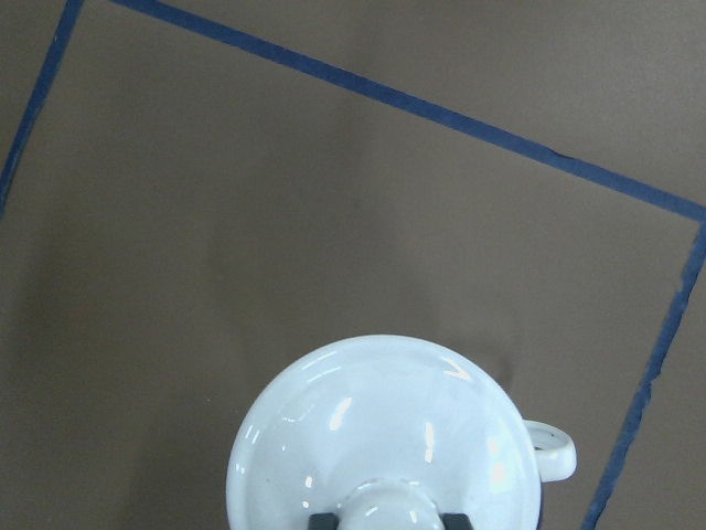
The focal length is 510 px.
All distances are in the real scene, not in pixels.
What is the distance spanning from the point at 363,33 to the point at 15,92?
0.212 meters

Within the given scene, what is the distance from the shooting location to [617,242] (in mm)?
300

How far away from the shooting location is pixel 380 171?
302mm

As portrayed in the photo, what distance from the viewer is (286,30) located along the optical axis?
0.303m

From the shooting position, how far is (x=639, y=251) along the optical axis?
30.0 cm

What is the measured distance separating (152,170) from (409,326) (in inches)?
7.03

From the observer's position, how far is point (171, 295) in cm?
30.6

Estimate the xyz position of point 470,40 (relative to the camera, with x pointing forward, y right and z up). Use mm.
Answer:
(301, 69, 133)

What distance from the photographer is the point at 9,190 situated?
307 mm

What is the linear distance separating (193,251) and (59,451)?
0.145m

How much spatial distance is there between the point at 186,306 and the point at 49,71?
16.4cm

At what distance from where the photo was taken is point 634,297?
0.987 feet

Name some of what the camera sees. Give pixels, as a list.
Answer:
- lid (376,431)

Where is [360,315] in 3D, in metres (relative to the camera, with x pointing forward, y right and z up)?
(0.304, 0.004, -0.028)

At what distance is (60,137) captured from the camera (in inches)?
12.07
